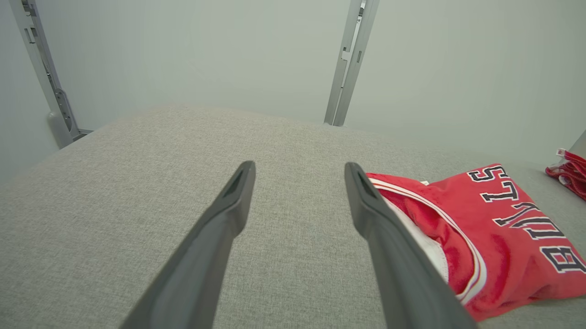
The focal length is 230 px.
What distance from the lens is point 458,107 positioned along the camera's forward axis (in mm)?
774

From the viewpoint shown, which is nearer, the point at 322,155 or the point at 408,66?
the point at 322,155

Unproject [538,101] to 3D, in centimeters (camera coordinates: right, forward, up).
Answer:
(87.1, 74.5, 19.6)

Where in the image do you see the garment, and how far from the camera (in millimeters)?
(494, 237), 215 millimeters

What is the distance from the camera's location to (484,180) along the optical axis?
0.901 feet

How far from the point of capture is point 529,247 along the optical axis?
0.193m

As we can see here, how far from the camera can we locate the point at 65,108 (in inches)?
31.82

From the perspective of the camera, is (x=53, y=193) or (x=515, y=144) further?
(x=515, y=144)

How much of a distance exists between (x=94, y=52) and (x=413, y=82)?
109.7 cm

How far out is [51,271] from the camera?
17.1 centimetres

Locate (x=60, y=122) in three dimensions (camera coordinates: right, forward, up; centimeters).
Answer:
(-69.3, 63.0, 10.3)

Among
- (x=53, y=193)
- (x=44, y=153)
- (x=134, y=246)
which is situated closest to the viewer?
(x=134, y=246)

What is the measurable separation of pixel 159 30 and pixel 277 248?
80.3 cm

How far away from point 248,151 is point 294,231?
15.9cm

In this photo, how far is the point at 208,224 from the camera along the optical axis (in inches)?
2.77

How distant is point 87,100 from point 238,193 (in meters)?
1.092

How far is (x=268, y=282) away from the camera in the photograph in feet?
0.623

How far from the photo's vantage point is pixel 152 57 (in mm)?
739
